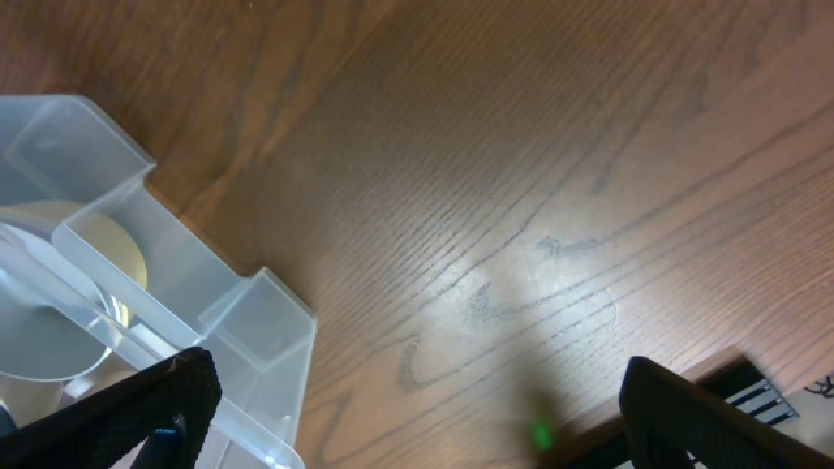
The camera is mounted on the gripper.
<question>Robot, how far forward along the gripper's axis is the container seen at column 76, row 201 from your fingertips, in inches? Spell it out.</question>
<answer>Eight inches</answer>
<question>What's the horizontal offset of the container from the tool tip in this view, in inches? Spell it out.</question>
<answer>Ten inches left</answer>
